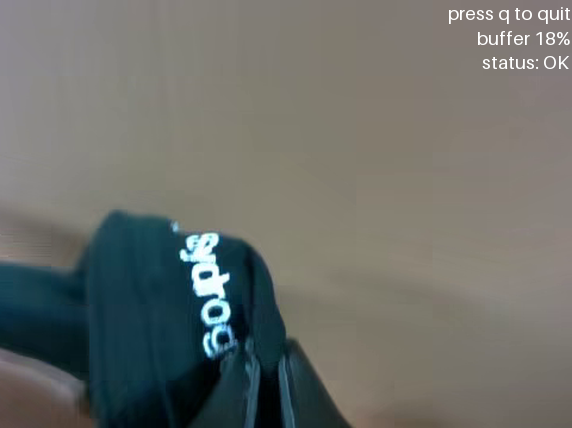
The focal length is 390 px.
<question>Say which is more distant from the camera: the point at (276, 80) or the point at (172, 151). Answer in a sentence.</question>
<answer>I think the point at (172, 151).</answer>
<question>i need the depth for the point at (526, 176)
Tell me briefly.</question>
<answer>247 mm from the camera.</answer>
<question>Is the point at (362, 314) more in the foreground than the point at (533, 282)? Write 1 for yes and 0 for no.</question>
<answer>0</answer>
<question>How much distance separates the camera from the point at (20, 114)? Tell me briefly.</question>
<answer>340 mm.</answer>
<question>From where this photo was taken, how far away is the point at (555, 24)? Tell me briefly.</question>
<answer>Somewhere near 191 mm.</answer>
